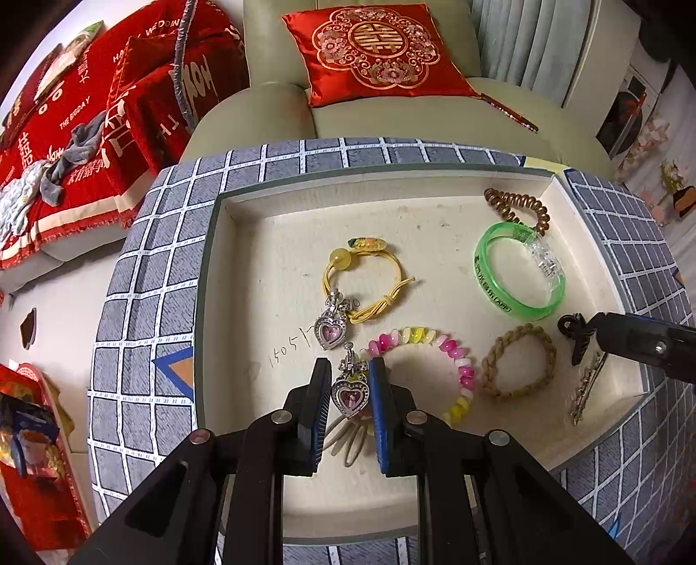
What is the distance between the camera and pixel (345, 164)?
It's roughly 22.2cm from the lens.
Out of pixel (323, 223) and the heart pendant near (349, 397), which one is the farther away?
The more distant is pixel (323, 223).
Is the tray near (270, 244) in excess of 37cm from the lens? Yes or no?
no
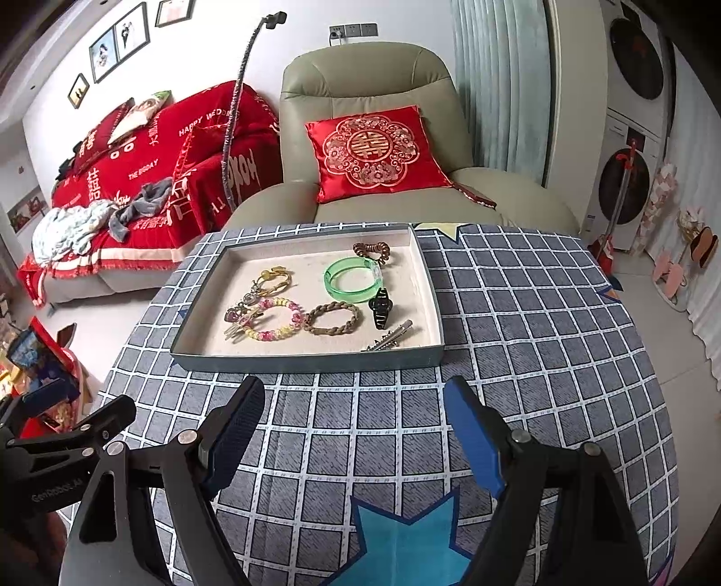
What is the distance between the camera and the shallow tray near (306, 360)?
It's roughly 24.8cm from the lens.
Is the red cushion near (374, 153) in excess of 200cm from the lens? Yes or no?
no
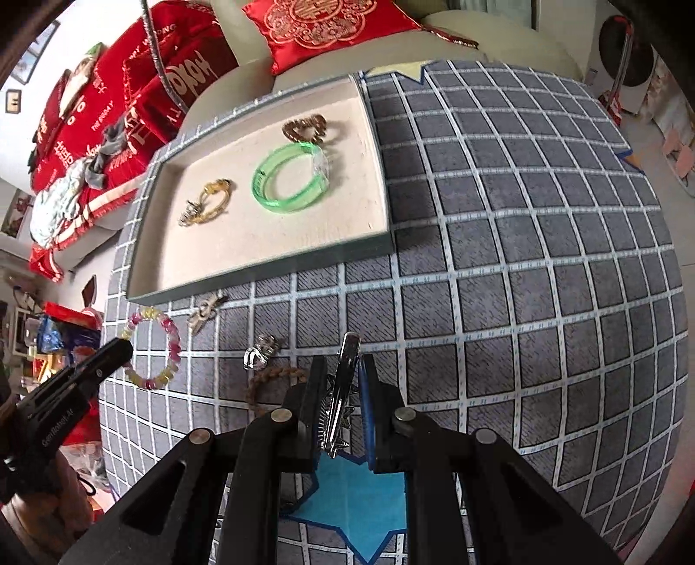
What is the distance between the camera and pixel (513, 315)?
It's roughly 15.2cm from the lens.
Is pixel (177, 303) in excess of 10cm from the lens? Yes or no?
yes
